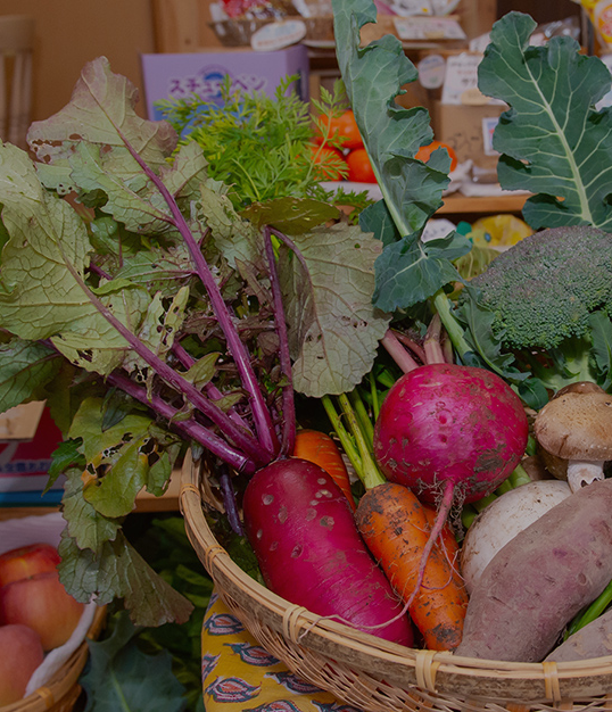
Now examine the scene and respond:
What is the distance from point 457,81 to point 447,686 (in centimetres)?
123

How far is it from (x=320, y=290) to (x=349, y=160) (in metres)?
0.75

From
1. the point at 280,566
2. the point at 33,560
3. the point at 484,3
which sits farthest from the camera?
the point at 484,3

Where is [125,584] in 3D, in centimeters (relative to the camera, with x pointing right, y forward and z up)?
(-17, 75, -22)

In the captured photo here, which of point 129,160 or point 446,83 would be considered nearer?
point 129,160

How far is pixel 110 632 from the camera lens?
1103 millimetres

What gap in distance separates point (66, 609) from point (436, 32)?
4.30 ft

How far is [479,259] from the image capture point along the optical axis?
40.5 inches

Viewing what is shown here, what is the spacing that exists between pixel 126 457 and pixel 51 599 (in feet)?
1.65

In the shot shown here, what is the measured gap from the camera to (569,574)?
60 centimetres

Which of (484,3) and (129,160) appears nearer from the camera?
(129,160)

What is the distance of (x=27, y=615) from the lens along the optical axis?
3.55ft

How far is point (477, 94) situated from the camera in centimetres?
147

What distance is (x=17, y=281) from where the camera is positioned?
0.62 metres

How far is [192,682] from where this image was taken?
116 cm

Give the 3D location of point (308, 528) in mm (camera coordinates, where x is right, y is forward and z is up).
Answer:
(2, 671, -145)

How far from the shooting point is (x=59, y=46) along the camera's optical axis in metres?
3.30

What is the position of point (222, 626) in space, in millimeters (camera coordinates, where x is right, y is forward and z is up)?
(-84, 795, -269)

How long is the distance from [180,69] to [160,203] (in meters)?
0.89

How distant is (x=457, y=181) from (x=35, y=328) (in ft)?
3.48

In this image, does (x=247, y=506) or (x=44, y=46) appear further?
(x=44, y=46)

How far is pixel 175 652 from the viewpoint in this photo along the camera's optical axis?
118cm

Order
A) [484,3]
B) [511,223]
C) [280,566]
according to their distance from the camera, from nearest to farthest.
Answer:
[280,566], [511,223], [484,3]
